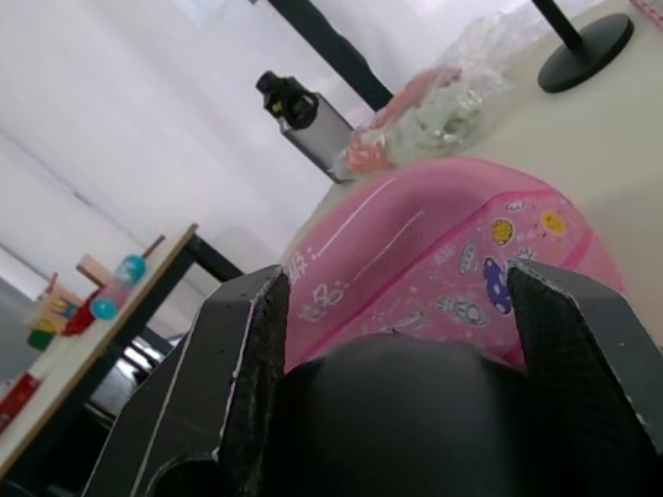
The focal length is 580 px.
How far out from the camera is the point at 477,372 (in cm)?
7.8

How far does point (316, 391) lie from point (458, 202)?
0.169 meters

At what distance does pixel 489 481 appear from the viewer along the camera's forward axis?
0.210 feet

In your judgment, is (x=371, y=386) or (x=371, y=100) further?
(x=371, y=100)

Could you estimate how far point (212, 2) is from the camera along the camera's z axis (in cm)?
106.8

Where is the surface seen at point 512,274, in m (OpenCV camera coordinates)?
(0.031, 0.004, 0.099)

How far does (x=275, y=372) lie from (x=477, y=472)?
3.3 cm

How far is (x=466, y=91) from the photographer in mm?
615

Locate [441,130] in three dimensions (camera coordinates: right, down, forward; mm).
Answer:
(122, -131, 639)

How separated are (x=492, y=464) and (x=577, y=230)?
165 mm

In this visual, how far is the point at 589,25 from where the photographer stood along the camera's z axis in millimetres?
579

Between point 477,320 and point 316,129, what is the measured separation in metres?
0.659

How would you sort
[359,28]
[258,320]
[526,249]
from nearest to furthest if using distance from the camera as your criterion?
[258,320], [526,249], [359,28]

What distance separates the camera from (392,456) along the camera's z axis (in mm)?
66

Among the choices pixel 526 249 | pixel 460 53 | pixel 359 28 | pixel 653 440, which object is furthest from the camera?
pixel 359 28

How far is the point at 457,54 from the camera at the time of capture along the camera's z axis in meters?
0.653

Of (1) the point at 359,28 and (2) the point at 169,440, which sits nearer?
(2) the point at 169,440

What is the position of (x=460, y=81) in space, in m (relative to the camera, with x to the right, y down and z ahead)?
(0.142, -0.184, 0.632)

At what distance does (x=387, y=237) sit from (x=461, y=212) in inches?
1.53

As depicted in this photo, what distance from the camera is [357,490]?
0.064 meters

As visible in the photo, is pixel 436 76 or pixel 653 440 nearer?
pixel 653 440

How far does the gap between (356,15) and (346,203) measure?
752 millimetres

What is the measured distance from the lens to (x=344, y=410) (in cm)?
7.1
